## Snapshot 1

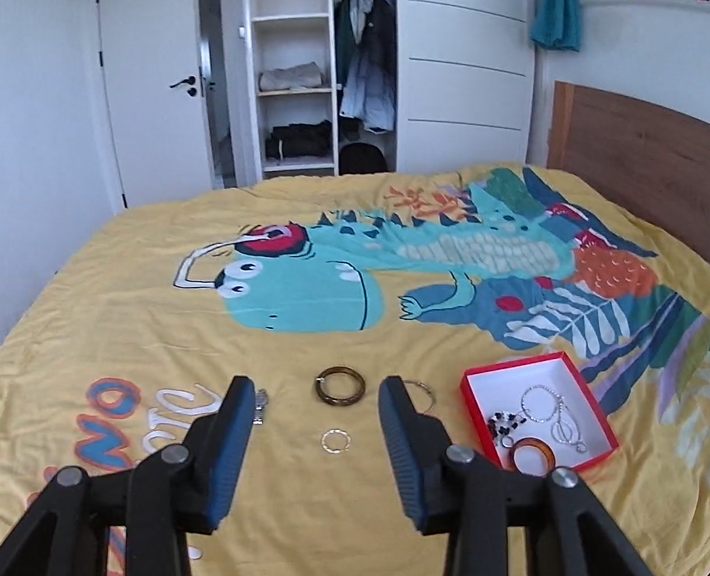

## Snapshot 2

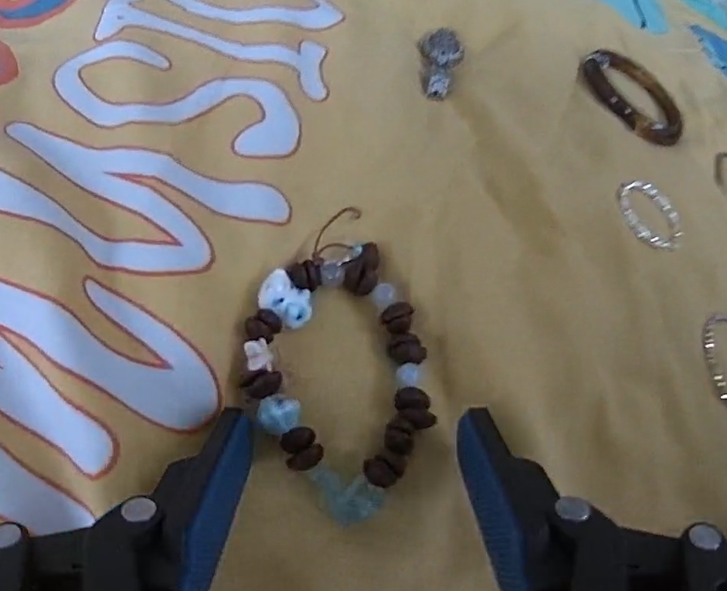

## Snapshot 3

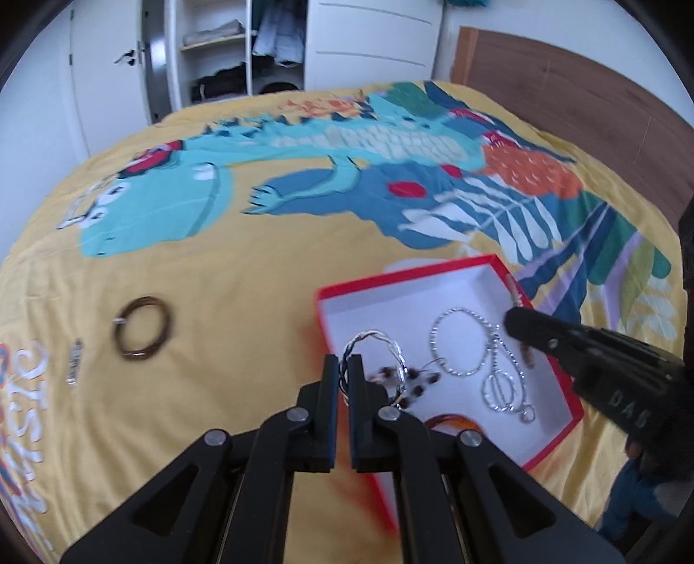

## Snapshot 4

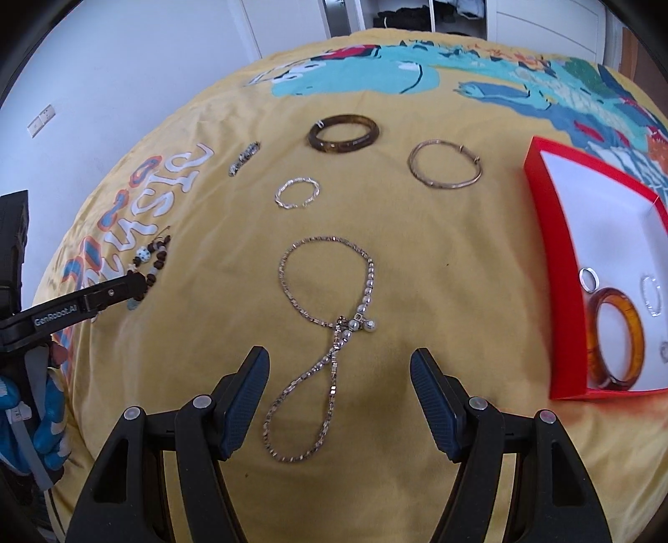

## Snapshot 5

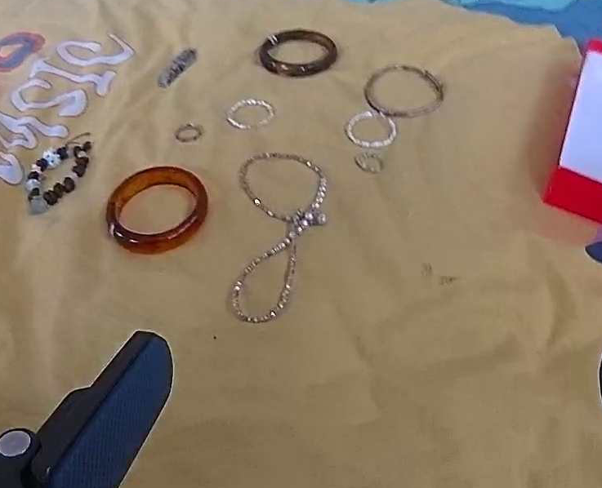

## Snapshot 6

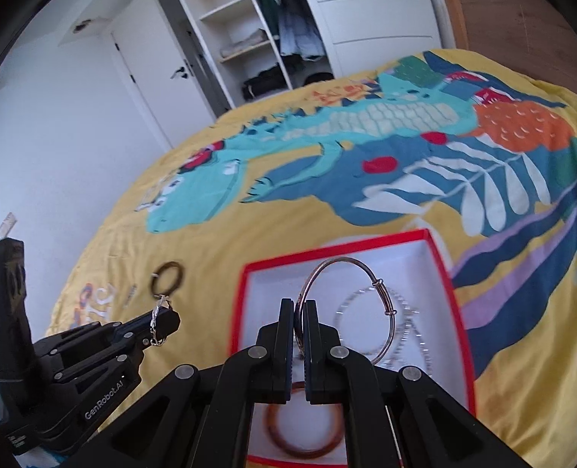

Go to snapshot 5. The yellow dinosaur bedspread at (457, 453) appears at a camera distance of 9.0 in.
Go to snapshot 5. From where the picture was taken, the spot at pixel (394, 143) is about 15.0 in away.
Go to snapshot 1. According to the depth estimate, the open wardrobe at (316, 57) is 67.7 in from the camera.
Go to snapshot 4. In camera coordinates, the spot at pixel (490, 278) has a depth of 5.5 in.
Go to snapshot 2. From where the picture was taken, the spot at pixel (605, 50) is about 9.8 in away.
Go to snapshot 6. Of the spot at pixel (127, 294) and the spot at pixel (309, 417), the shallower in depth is the spot at pixel (309, 417).
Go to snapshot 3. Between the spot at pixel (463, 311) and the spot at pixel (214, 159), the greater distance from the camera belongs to the spot at pixel (214, 159).
